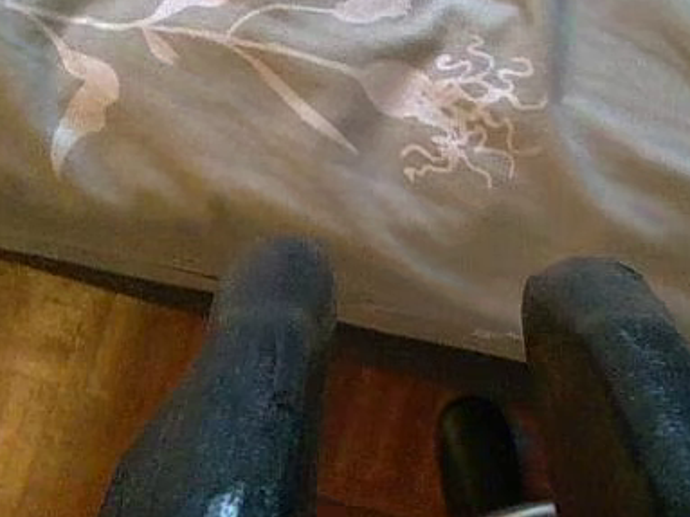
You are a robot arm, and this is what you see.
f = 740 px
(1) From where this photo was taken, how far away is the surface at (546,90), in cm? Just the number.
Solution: 25.0
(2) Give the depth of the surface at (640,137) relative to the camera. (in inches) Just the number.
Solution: 9.6
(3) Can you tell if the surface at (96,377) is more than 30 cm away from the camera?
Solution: yes
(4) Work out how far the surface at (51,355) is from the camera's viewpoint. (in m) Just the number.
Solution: 0.739
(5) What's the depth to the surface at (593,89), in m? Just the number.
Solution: 0.248
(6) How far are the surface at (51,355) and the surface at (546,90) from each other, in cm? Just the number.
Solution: 63.0
